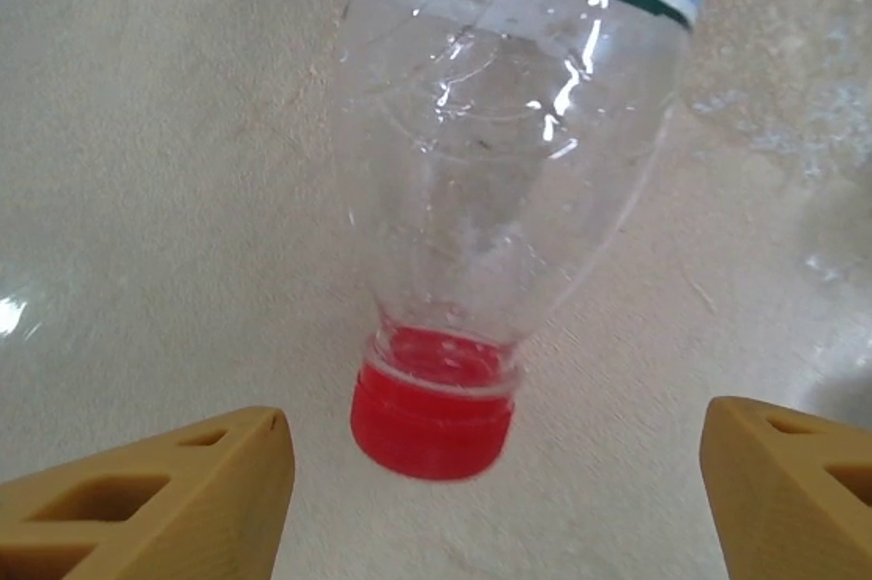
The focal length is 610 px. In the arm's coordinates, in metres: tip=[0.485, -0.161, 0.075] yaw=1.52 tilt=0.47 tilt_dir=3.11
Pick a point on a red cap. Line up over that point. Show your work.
Red cap: at (432, 420)
Spot straight below the gripper: (492, 395)
Error right in the image ≈ -0.010 m
Error up in the image ≈ -0.005 m
Image right, in the arm's axes = (cos(yaw), sin(yaw)) = (cos(1.52), sin(1.52)) = (0.051, 0.999)
Image up, in the arm's axes = (-sin(yaw), cos(yaw)) = (-0.999, 0.051)
Move = error right × image right + error up × image up = -0.010 × (0.051, 0.999) + (-0.005) × (-0.999, 0.051) = (0.004, -0.010) m
New position = tip + move = (0.485, -0.161) + (0.004, -0.010) = (0.489, -0.171) m
Distance to move = √(0.004² + (-0.010)²) = 0.011 m
Lined up to begin with (within 0.02 m)? 0.011 < 0.02, so yes
